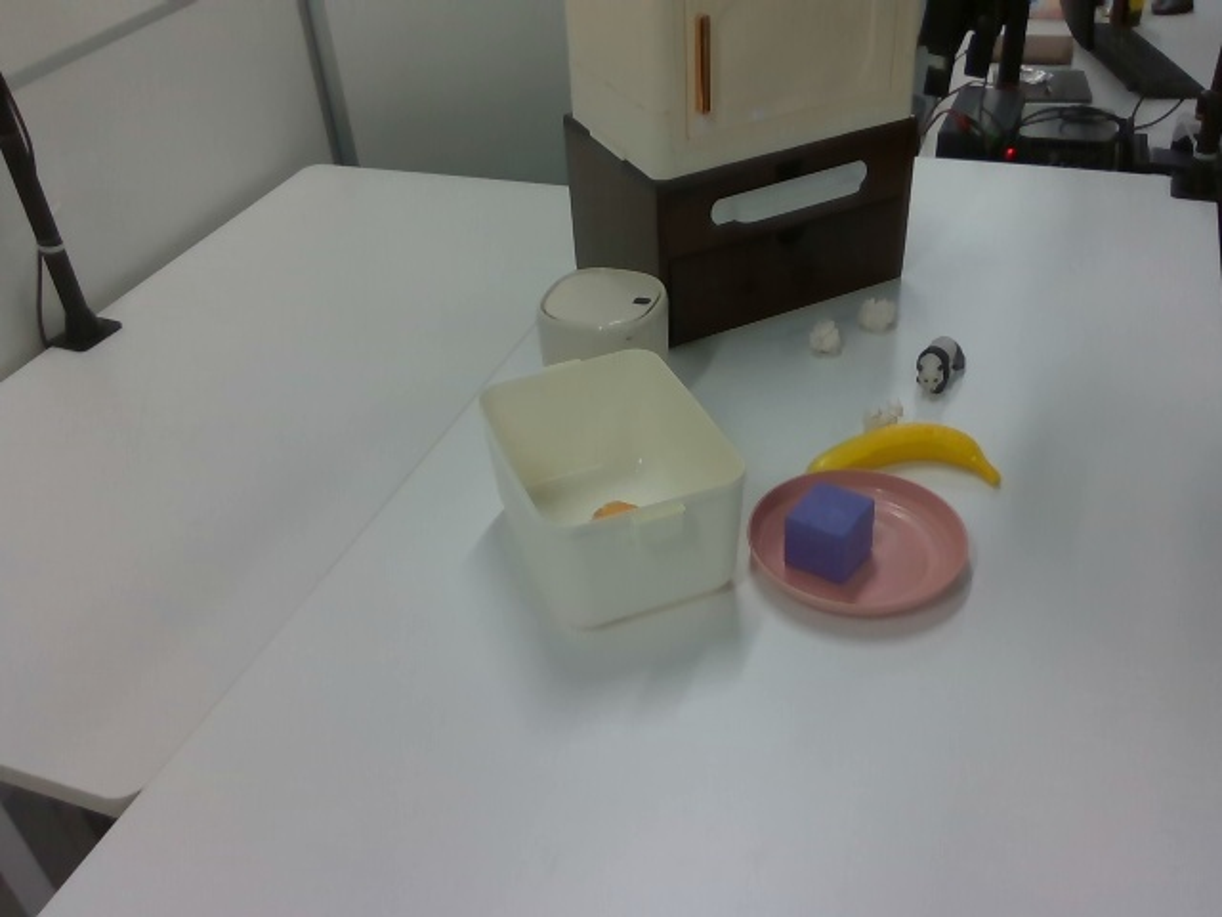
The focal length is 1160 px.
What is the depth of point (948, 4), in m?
0.98
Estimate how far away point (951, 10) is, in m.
0.98
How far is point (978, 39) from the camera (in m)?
1.09
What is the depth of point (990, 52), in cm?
108.9
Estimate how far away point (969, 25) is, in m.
1.01
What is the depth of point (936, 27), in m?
1.02
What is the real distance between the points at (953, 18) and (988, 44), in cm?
11.8
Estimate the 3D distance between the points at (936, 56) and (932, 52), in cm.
0.5
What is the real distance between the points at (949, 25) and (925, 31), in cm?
2.2
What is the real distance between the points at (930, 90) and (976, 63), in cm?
9.8
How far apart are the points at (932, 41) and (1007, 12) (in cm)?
13.5
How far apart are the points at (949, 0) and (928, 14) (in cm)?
2.0
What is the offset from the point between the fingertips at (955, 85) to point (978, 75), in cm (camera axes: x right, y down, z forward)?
3.0, -1.8, 2.7
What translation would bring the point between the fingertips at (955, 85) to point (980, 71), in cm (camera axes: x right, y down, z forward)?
3.1, -2.0, 2.4
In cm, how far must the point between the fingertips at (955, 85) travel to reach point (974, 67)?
4.4
